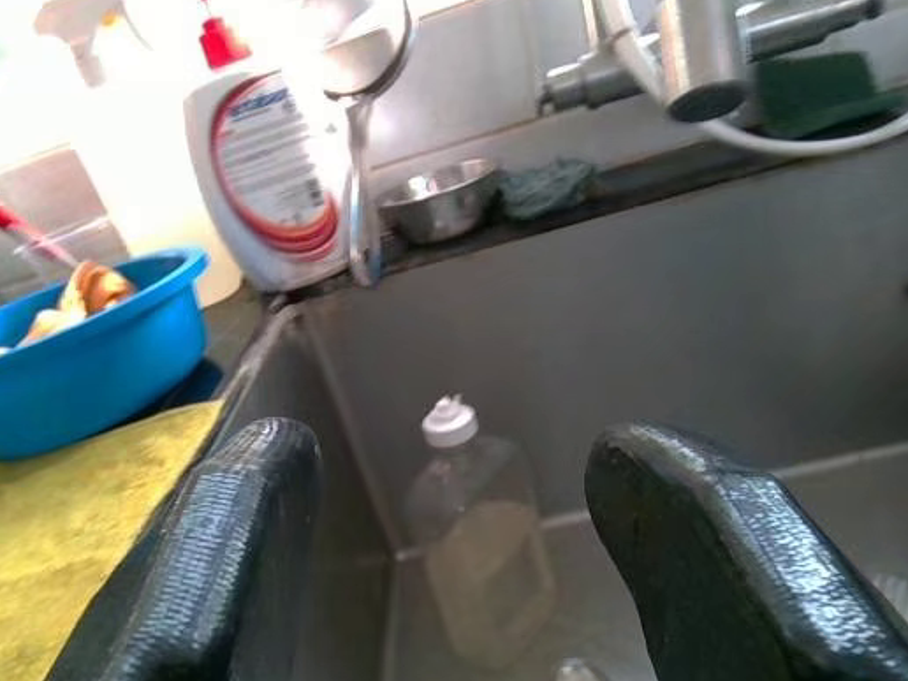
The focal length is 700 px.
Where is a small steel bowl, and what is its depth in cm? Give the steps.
Position in the image: (437, 205)
Edge pixels: (387, 222), (497, 187)
Span in pixels = √((497 - 387)² + (222 - 187)²) = 115 px
Physical span ≈ 7.4 cm
Depth = focal length · physical span / span in pixels = 700 · 7.4 / 115 = 45.0 cm
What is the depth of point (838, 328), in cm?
45.1
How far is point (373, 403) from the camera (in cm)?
48.9
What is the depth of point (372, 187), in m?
0.475
